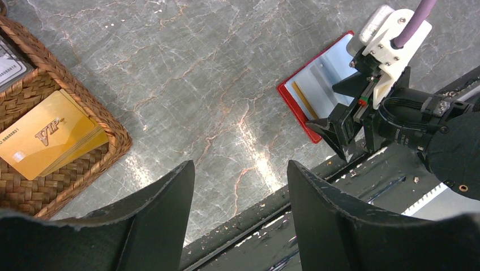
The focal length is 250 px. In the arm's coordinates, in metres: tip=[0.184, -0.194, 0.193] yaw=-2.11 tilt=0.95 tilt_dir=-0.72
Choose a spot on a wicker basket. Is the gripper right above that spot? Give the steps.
Wicker basket: at (37, 197)
Going straight down, the gripper lands at: (208, 156)
Error right in the image ≈ -0.194 m
Error up in the image ≈ -0.044 m
Image right, in the arm's axes = (cos(yaw), sin(yaw)) = (cos(-2.11), sin(-2.11)) = (-0.513, -0.858)
Image up, in the arm's axes = (-sin(yaw), cos(yaw)) = (0.858, -0.513)
Move = error right * image right + error up * image up = -0.194 * (-0.513, -0.858) + (-0.044) * (0.858, -0.513) = (0.062, 0.189) m
Goal = tip + move = (0.184, -0.194) + (0.062, 0.189) = (0.246, -0.005) m
Length of the move = sqrt(0.062^2 + 0.189^2) = 0.199 m
Lined up (within 0.02 m)? 0.199 >= 0.02, so no
